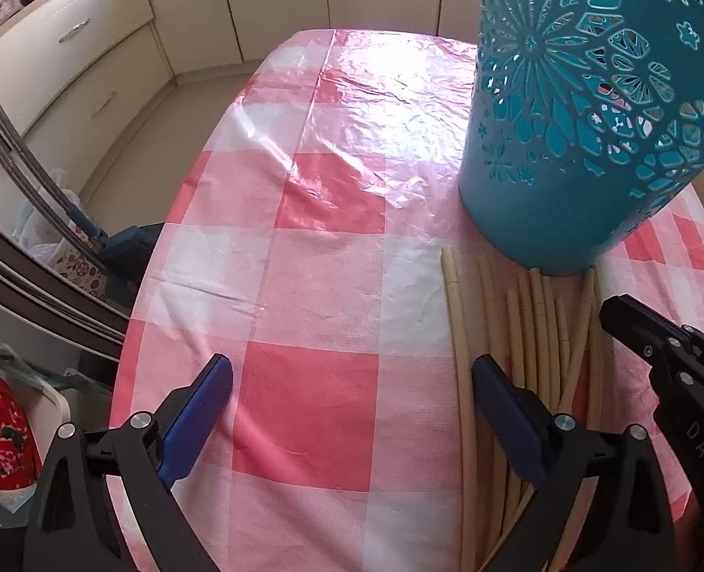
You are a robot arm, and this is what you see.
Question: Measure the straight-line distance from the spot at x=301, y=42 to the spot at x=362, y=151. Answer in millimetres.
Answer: ~197 millimetres.

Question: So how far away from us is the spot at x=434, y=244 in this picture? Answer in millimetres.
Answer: ~140 millimetres.

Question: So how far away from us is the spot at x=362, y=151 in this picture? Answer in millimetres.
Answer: ~166 millimetres.

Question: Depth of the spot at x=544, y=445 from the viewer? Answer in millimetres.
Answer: ~60 millimetres.

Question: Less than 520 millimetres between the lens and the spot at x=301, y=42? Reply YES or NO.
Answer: YES.

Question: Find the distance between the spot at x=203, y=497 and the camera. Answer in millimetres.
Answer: ~91 millimetres.

